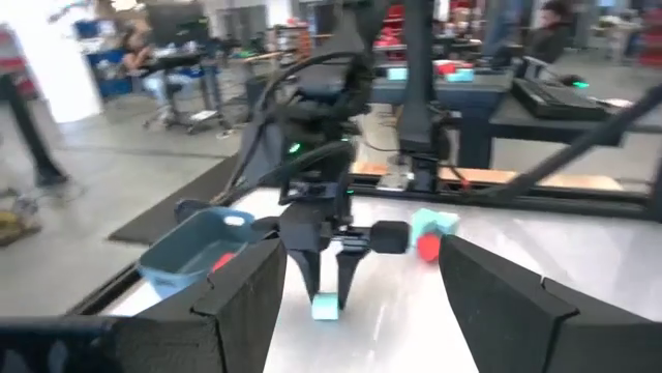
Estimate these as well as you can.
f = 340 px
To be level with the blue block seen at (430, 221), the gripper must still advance 0.36 metres.
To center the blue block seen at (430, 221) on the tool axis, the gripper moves 0.13 metres right and 0.16 metres down.
